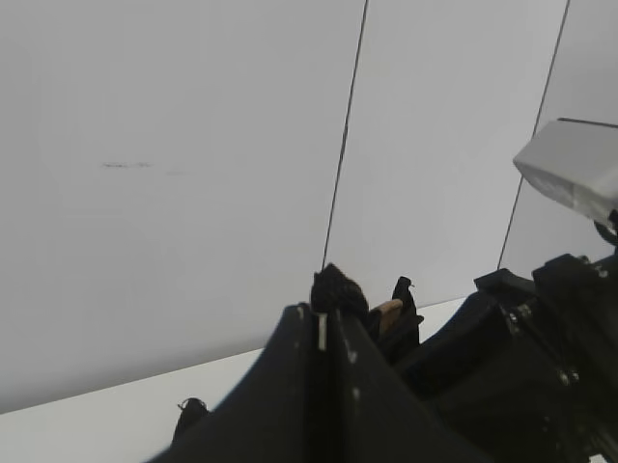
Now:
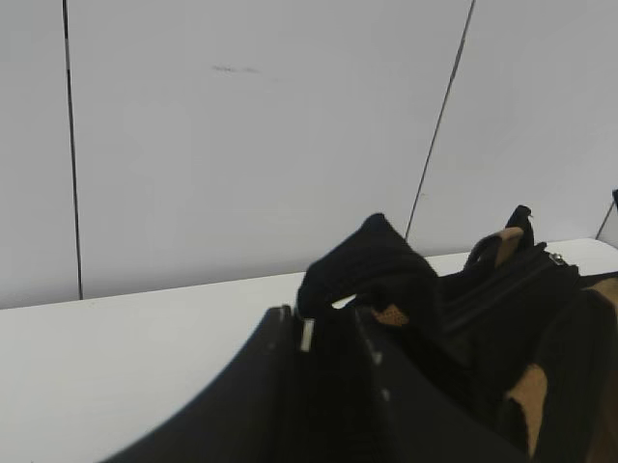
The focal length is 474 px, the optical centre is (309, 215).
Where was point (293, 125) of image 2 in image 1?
[192, 213]
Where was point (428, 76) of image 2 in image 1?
[319, 159]
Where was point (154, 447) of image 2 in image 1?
on the gripper
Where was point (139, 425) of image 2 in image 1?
out of view
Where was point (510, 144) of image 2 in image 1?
[402, 212]
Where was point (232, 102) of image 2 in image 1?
[127, 196]
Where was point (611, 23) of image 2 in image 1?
[471, 104]
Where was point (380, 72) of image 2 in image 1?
[274, 158]
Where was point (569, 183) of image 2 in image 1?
[459, 243]
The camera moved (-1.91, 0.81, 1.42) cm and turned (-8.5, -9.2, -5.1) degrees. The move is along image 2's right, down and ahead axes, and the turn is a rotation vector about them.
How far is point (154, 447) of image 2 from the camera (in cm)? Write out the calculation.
Same point in image 1: it moves with the camera, so can't triangulate
Depth by eye ≈ 6.2 cm
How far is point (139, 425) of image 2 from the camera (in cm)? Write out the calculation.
Same point in image 1: out of view, so can't triangulate
Depth by eye ≈ 34.0 cm
